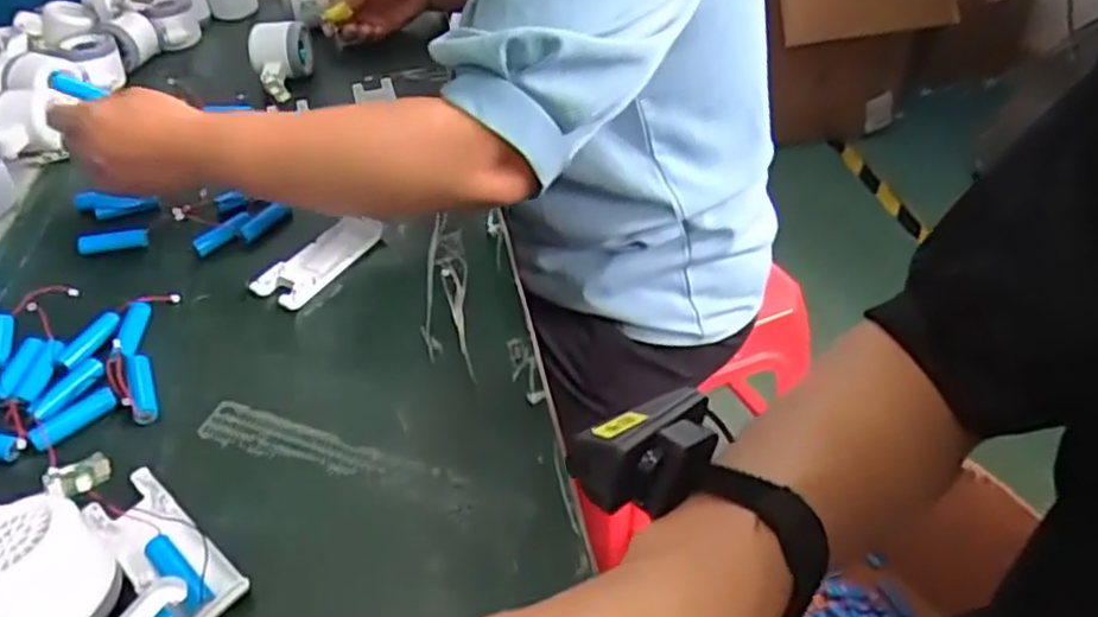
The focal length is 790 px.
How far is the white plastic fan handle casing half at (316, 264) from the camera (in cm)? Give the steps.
Opposite edges: (263, 297), (368, 219)
Real size ≈ 9.6 cm
Size in the image = √((368 - 263)² + (297 - 219)²) = 131 px
Depth = focal length · real size / size in the image = 790 · 9.6 / 131 = 57.9 cm
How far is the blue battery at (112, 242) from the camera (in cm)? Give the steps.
Opposite edges: (76, 246), (148, 237)
Real size ≈ 5.6 cm
Size in the image = √((148 - 76)² + (246 - 237)²) = 73 px
Depth = focal length · real size / size in the image = 790 · 5.6 / 73 = 60.6 cm
